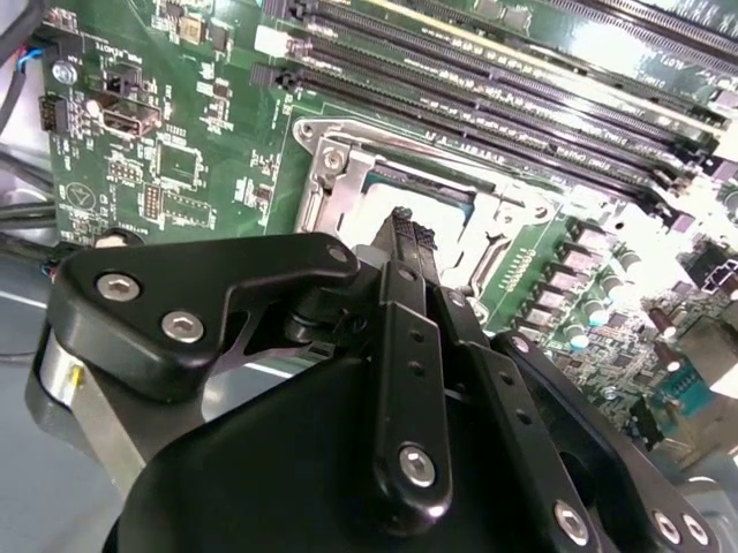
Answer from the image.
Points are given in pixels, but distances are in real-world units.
1. I'd like to know the distance between the spot at pixel (542,158) and the spot at pixel (188,62).
Roughly 0.128 meters
2. distance from camera to the spot at pixel (198,122)?
Roughly 0.168 meters
3. What's the depth to the spot at pixel (663,173)?
Roughly 0.159 meters
4. How far from the camera would you say the spot at pixel (542,158) is?
Roughly 0.163 meters
5. How far off is the spot at pixel (627,28) from whoever took this picture?
Roughly 0.134 meters
6. does the spot at pixel (135,345) exceed 0.03 meters in distance from the camera
(Y/N)
Y
7. Could you estimate how far the spot at pixel (566,241) is from the camera?
Roughly 0.183 meters
8. Find the distance between the spot at pixel (188,62) and the camera.
Roughly 0.157 meters
